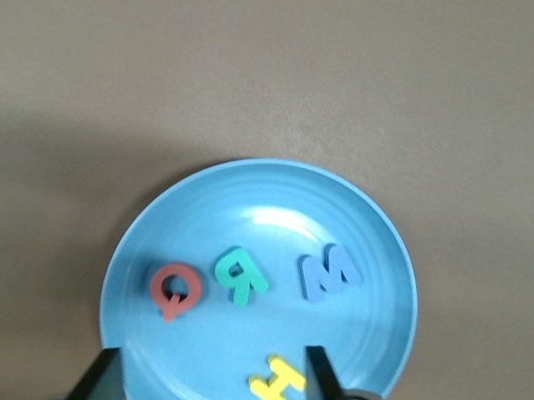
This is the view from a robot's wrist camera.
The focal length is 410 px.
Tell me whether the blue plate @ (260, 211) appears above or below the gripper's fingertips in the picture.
above
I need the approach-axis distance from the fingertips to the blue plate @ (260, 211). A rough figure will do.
10cm
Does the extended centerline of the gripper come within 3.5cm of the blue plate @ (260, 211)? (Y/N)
N
